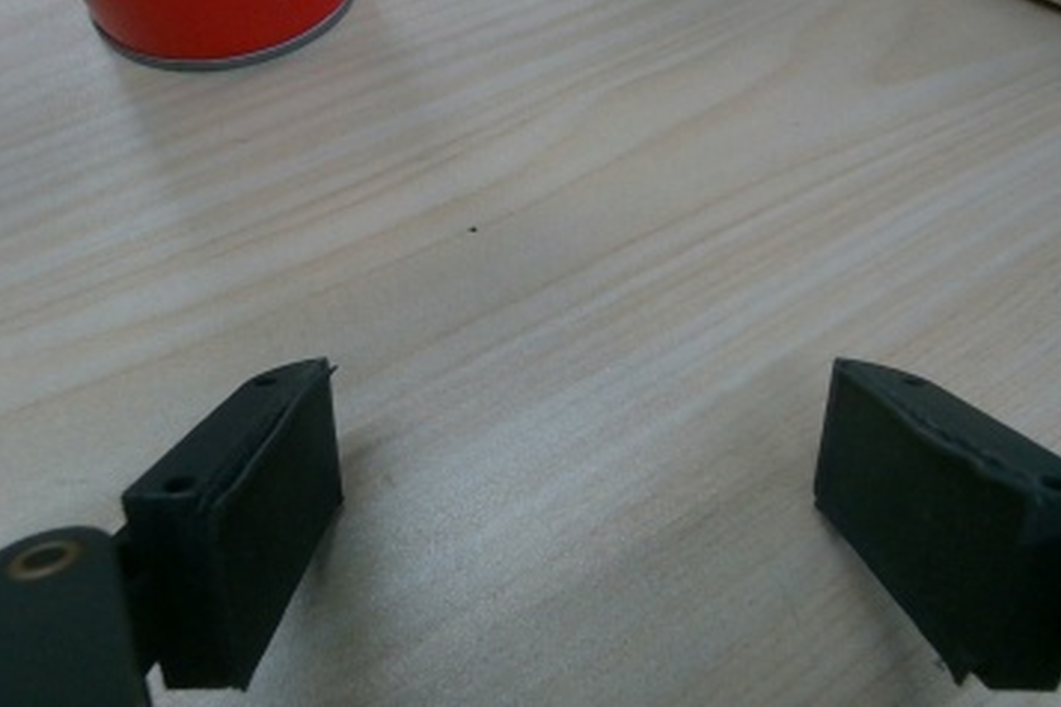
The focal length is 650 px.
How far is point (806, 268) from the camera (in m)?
0.129
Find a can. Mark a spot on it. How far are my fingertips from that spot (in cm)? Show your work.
Where the fingertips would meet: pixel (581, 393), depth ≈ 11.4 cm
Can: pixel (182, 31), depth ≈ 14.3 cm
Ahead = object depth − fingertip depth = 14.3 − 11.4 = 2.9 cm
Right of the fingertips ≈ -8.6 cm
Down from the fingertips ≈ -7.9 cm
Distance = √(ahead² + right² + down²) = √(2.9² + (-8.6)² + (-7.9)²) = 12.0 cm
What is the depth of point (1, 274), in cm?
12.6
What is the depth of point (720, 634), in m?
0.096
